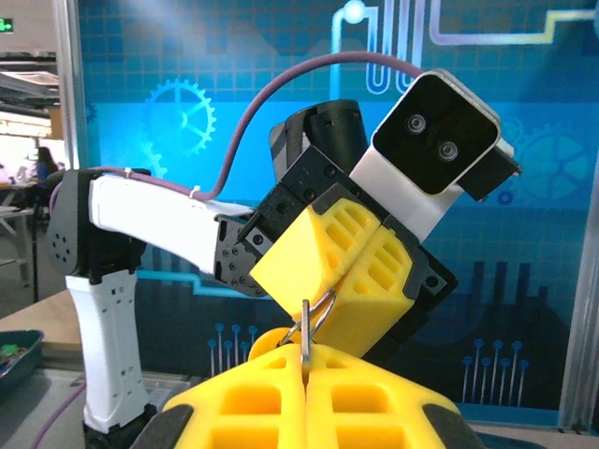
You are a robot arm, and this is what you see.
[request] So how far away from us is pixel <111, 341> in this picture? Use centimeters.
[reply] I'd estimate 44.2 centimeters.
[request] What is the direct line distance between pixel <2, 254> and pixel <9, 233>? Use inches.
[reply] ~8.7 inches
